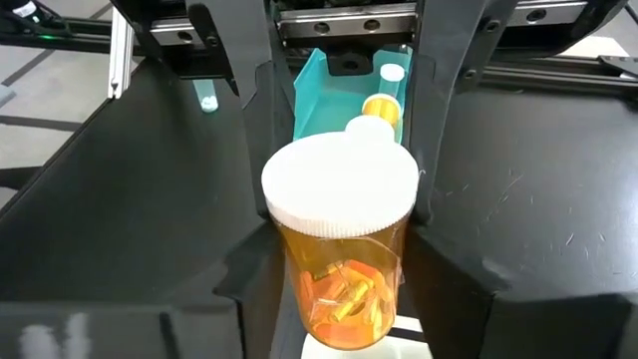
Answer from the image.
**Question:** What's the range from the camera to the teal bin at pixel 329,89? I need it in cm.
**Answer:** 43.9 cm

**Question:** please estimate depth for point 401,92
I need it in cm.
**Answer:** 38.3 cm

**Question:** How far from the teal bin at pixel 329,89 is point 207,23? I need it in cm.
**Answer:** 33.6 cm

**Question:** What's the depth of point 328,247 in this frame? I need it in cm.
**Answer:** 8.1 cm

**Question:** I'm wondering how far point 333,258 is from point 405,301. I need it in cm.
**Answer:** 20.9 cm

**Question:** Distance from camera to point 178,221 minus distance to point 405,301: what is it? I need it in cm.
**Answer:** 4.8 cm

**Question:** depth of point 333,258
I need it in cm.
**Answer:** 8.3 cm

